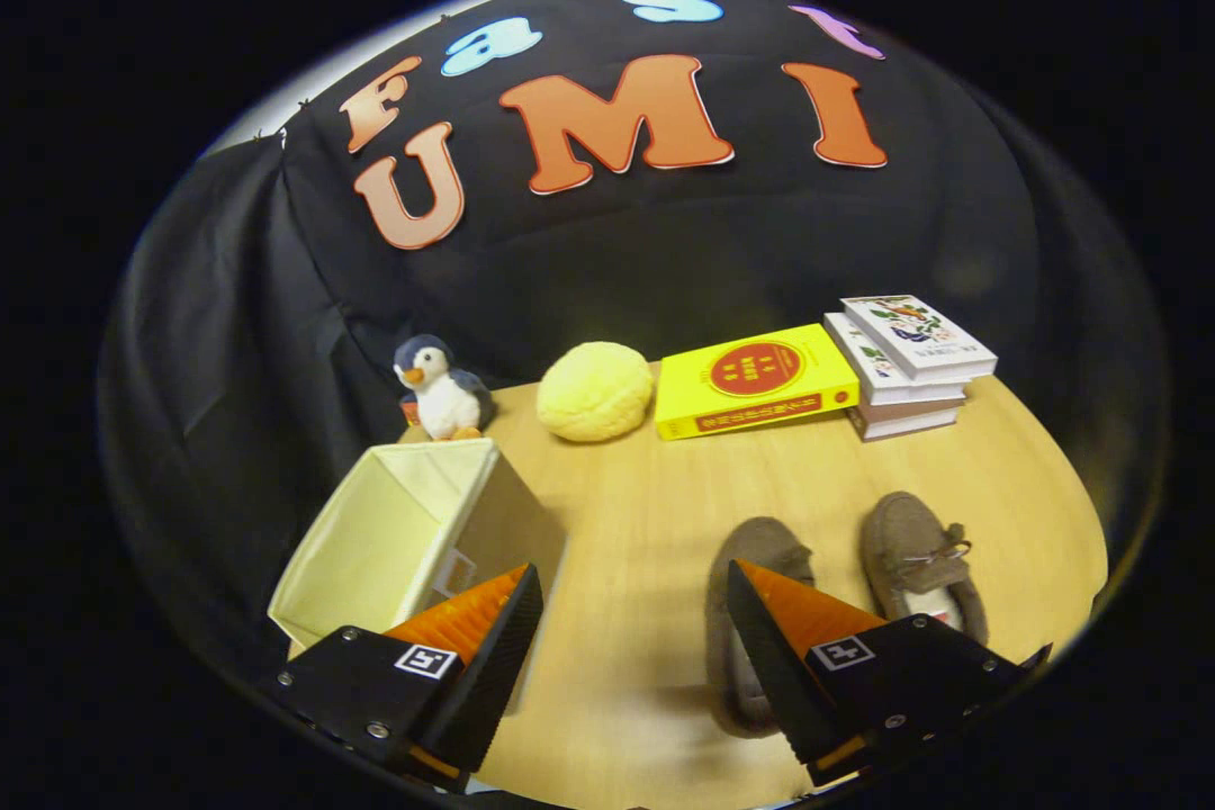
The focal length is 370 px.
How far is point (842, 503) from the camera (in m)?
0.341
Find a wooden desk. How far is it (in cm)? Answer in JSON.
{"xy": [632, 506], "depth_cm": 41.3}
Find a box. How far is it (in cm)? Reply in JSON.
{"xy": [396, 529], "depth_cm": 35.4}
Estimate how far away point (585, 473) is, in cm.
47.8
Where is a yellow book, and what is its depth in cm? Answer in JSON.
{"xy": [754, 380], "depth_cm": 46.6}
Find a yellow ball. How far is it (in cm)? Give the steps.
Pixel: (594, 390)
Edge pixels: (538, 385), (650, 399)
Size in the image = √((650 - 538)² + (399 - 385)²) = 113 px
Actual size ≈ 15.1 cm
Depth = focal length × actual size / size in the image = 370 × 15.1 / 113 = 49.4 cm
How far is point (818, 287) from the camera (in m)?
0.584
